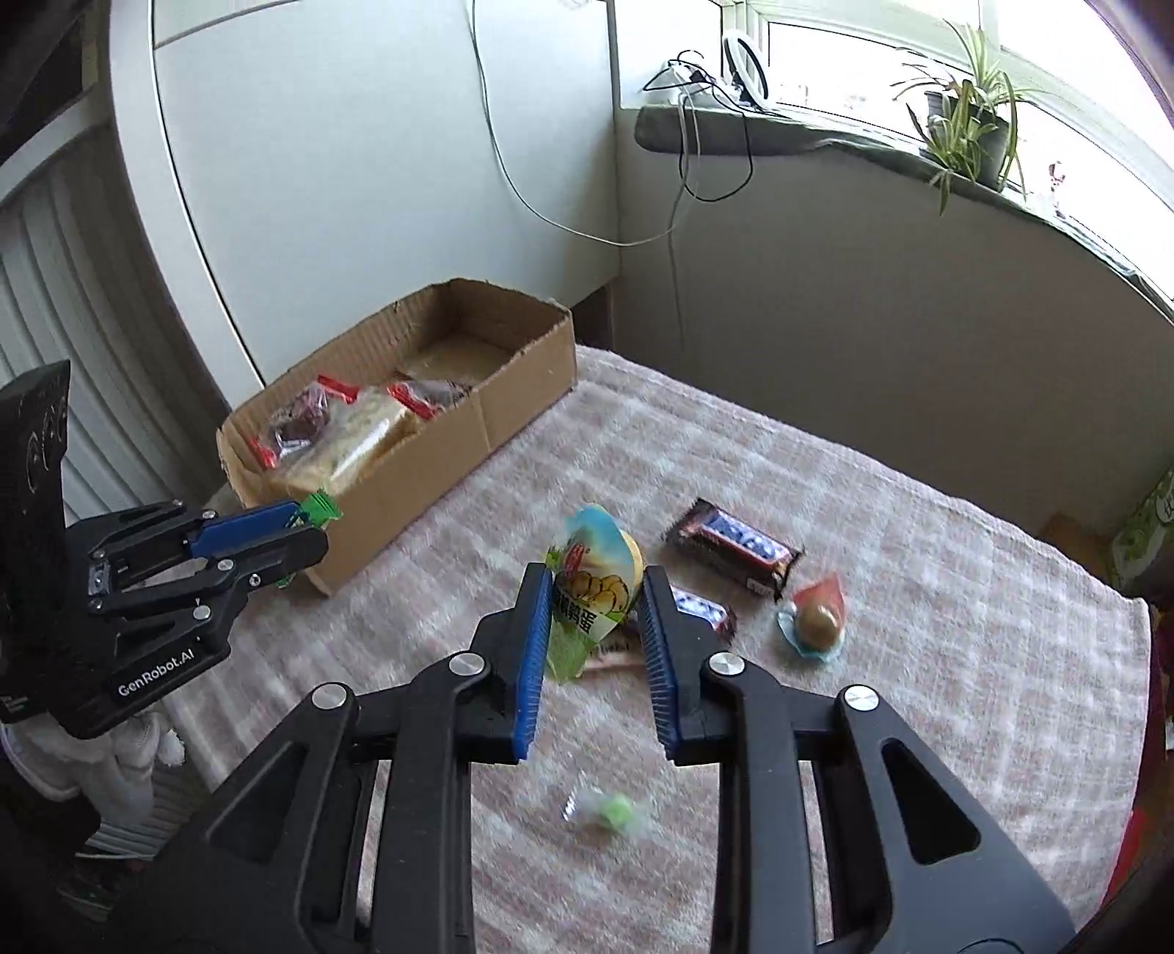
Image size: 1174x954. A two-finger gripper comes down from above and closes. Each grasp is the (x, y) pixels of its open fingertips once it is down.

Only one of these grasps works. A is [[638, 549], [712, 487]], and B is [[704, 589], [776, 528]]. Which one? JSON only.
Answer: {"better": "B", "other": "slips"}

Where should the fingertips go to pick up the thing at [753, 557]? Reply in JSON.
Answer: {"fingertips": [[702, 594], [763, 518]]}

